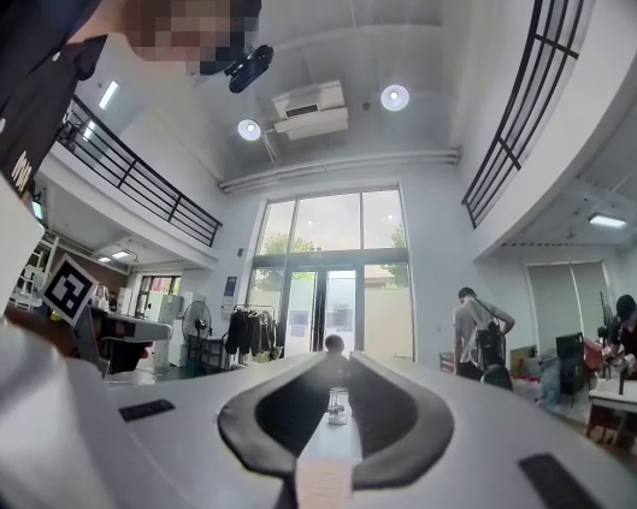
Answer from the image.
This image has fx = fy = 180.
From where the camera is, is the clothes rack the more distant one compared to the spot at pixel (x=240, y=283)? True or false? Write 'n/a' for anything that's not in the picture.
false
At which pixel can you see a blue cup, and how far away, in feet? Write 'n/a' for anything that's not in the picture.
n/a
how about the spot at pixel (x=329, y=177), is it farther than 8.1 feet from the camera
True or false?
true
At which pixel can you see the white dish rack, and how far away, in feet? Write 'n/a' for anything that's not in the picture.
n/a
